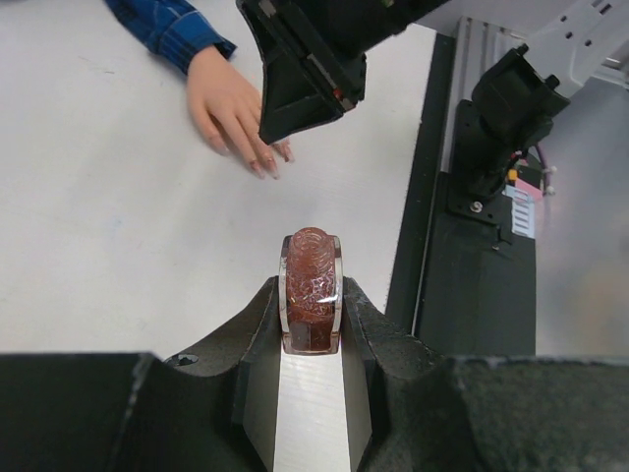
[INFO] depth at the point at <579, 350> (inches): 16.4
[INFO] farther from lens, the point at <481, 25> or the point at <50, 279>: point at <481, 25>
[INFO] distance from camera to the point at <103, 294> (inches): 14.8
[INFO] depth order the point at <164, 297> vs the point at <299, 224> - farther: point at <299, 224>
[INFO] estimated depth of the point at <547, 182> (inches): 20.1
